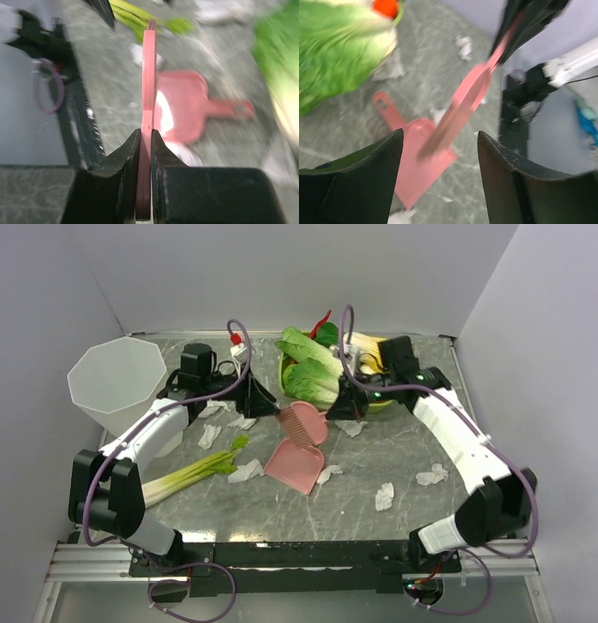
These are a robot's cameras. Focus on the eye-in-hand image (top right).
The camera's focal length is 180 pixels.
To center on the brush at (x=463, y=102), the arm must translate right.
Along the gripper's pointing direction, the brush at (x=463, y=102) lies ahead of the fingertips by 2.9 cm.
